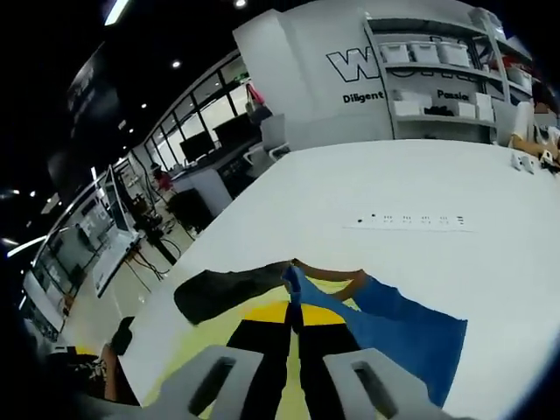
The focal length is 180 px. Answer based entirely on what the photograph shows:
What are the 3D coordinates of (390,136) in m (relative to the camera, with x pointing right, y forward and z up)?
(1.325, 2.020, 1.109)

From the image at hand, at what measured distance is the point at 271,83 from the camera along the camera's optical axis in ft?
6.368

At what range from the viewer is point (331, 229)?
38.3 cm

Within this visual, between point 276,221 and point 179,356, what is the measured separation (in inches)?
15.39

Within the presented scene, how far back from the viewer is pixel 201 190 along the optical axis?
2.169 meters

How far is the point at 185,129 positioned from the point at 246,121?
2.216 metres

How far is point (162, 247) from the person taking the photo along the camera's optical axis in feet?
2.172

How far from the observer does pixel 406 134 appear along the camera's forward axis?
1.767m

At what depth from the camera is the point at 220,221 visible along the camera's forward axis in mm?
588

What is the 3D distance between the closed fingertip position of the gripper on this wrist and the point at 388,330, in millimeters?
146

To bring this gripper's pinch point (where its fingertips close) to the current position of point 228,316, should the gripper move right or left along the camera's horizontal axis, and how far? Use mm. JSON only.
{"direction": "left", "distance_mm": 120}

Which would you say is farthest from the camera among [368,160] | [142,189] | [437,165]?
[142,189]

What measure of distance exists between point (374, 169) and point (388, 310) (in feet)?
1.516

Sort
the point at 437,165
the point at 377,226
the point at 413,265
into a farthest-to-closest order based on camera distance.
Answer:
the point at 437,165
the point at 377,226
the point at 413,265

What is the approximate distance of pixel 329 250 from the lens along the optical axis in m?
0.337

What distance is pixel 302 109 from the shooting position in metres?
2.119

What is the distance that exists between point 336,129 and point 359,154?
0.328 metres

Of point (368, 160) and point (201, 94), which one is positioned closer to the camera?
point (368, 160)

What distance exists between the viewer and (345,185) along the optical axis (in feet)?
1.677

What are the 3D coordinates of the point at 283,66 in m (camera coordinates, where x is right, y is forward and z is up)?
(-0.103, 1.745, 1.949)

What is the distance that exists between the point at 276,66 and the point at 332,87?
0.795 m

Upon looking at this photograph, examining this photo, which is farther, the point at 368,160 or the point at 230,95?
the point at 230,95

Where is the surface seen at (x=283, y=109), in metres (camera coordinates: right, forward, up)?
(-0.108, 2.155, 1.463)

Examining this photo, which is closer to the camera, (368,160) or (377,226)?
(377,226)

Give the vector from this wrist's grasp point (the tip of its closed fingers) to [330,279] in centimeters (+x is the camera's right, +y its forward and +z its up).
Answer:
(5.1, 15.2, -4.1)

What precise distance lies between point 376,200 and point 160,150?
21.007ft

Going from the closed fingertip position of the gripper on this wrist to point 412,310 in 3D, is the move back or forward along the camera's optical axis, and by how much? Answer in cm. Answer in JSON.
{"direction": "forward", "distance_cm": 5.8}
